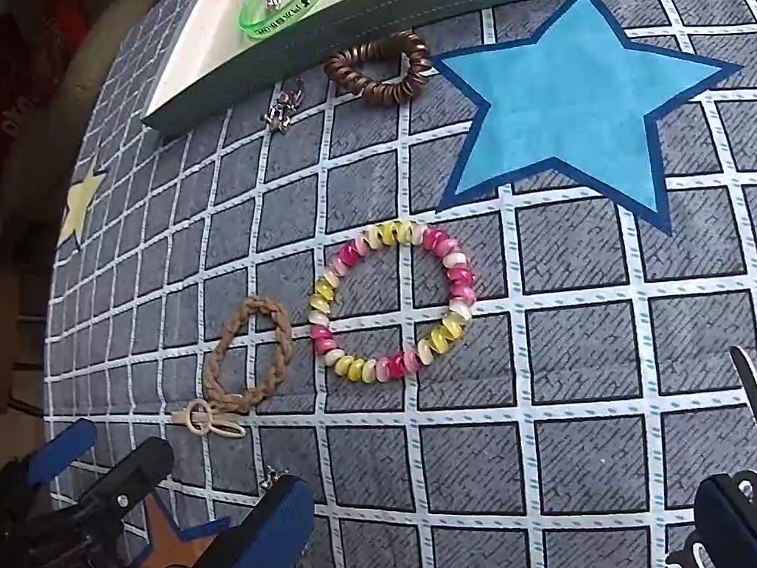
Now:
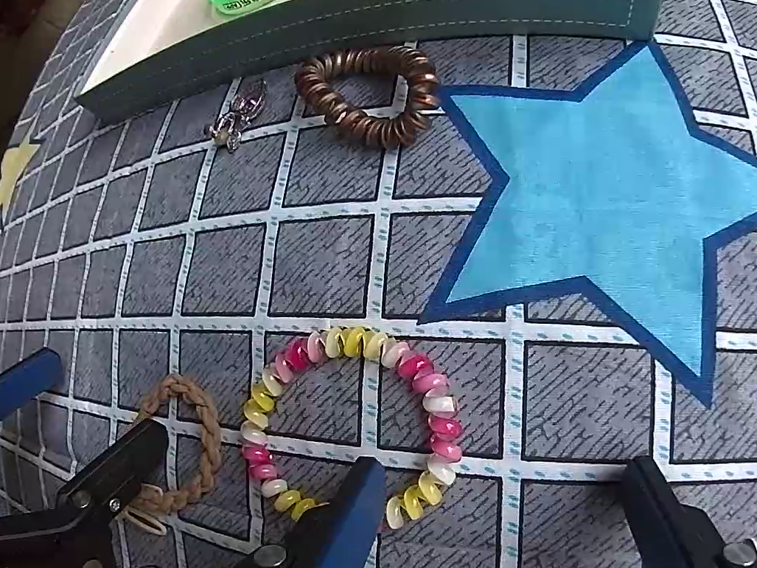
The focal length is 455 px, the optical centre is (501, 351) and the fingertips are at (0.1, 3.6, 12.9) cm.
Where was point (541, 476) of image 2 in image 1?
[540, 305]
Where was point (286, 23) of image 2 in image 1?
[310, 33]
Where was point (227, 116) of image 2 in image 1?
[276, 108]
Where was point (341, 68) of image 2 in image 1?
[358, 58]
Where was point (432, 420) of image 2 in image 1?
[450, 273]
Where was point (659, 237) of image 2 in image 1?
[609, 122]
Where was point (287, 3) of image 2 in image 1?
[309, 17]
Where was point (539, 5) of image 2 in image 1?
out of view
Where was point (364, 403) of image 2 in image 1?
[401, 277]
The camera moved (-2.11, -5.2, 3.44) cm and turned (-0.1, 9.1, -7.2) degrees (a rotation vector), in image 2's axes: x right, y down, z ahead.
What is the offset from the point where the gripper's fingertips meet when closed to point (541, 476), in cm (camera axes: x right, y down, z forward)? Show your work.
Match in image 1: (540, 305)
Lens distortion: small
With the camera's turn undone = (540, 305) rotated by (0.1, -9.1, 7.2) degrees = (473, 305)
Shift in y = 305 - 476 = -171 px
Pixels from centre = 305 - 351 = -46 px
Depth = (focal length * move down - pixels from centre * move ahead) / shift = (455 * (-5.2) - (-46) * 3.44) / (-171) = (-2366 - (-158.24)) / (-171) = -2207.76 / (-171) = 12.9 cm
Right of the camera = (x - centre x) * depth / focal length = (541 - 501) * 12.9 / 455 = 1.1 cm
Down from the camera = (y - centre y) * depth / focal length = (476 - 351) * 12.9 / 455 = 3.5 cm
Offset = (right, down, depth) - fingertips = (1.1, 3.5, 12.9) - (0.1, 3.6, 12.9) = (1.0, -0.1, 0.0) cm
Between the fingers? yes
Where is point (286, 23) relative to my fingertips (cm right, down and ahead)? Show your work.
Match in image 1: (310, 33)
Lens distortion: too large to triangulate
Estimated depth: about 12.7 cm
Right of the camera: about -8.3 cm
Down from the camera: about -12.7 cm
Offset = (right, down, depth) - fingertips = (-8.3, -12.7, 12.7) - (0.1, 3.6, 12.9) = (-8.4, -16.3, -0.2) cm
Between the fingers? no
